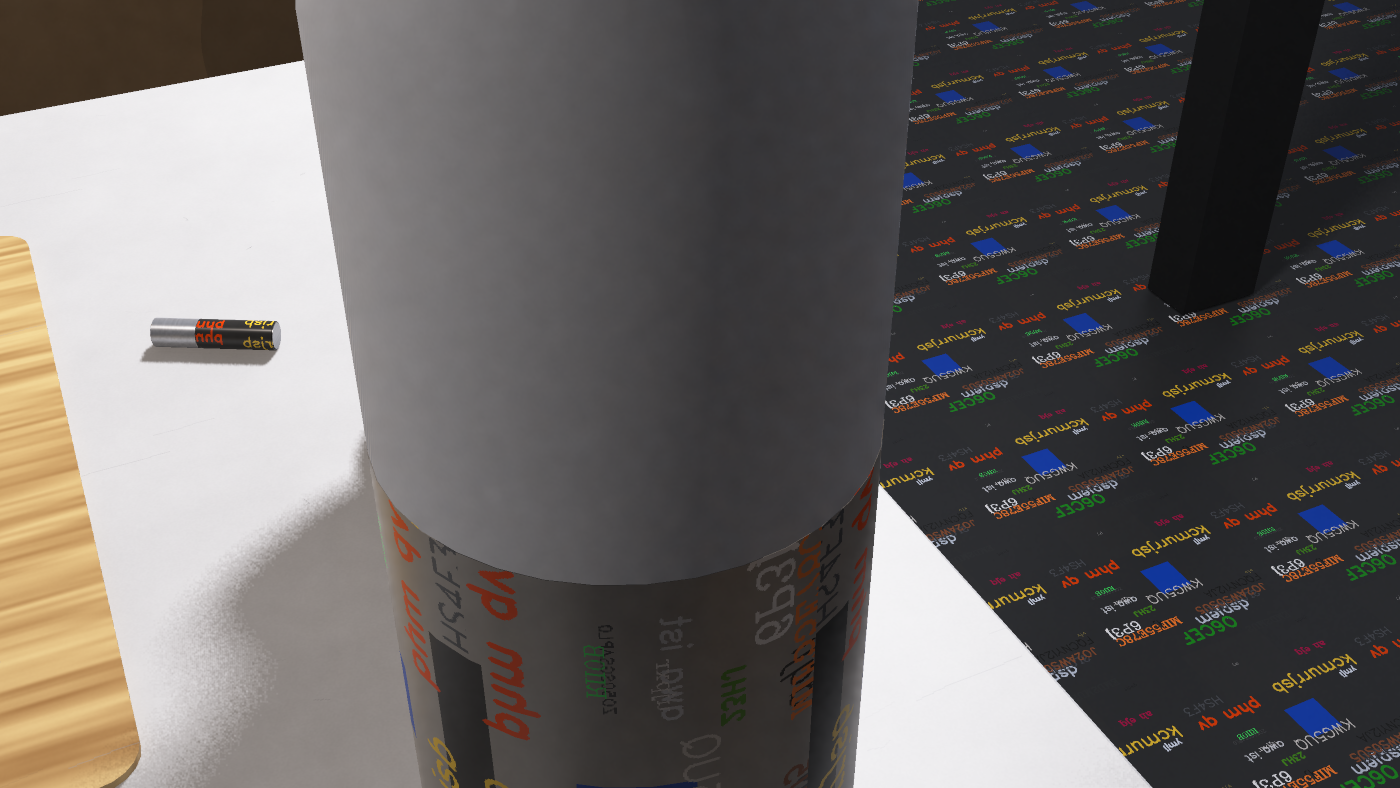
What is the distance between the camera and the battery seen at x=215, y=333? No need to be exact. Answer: 55 cm
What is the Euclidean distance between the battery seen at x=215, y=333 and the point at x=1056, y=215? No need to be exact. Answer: 202 cm
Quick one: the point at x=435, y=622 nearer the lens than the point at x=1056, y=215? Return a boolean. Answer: true
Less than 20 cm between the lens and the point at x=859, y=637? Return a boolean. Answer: false
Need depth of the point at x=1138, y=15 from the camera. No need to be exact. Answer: 305 cm
